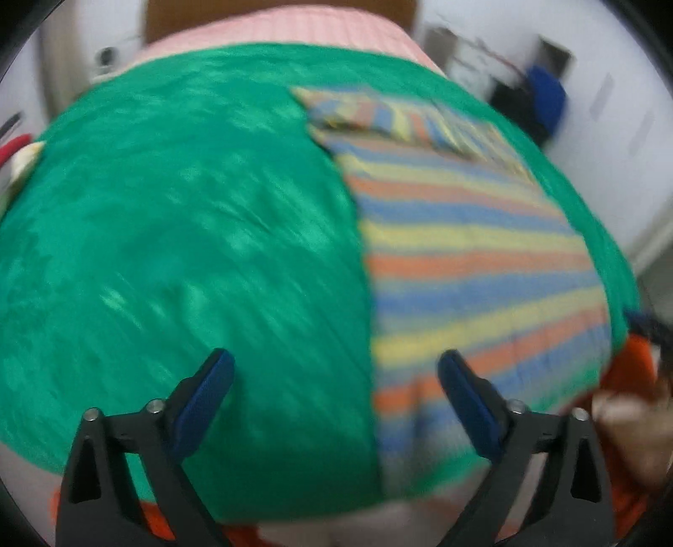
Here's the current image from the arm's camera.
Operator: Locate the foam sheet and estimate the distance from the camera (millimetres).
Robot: Foam sheet not visible.
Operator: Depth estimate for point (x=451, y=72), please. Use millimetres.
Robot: Approx. 1125 millimetres.
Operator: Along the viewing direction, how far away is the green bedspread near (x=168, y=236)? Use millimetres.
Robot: Approx. 175 millimetres.
